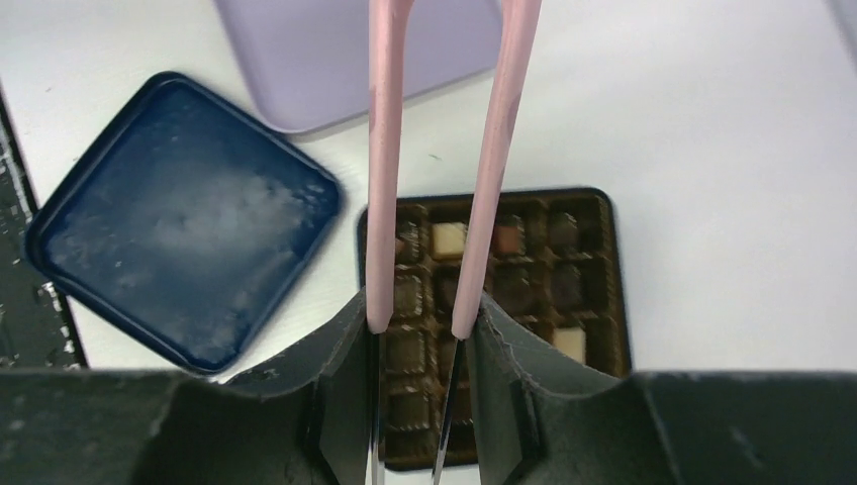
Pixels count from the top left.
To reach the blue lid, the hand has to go left.
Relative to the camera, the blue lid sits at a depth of 342 mm.
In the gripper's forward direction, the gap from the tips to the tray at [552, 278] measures 101 mm.
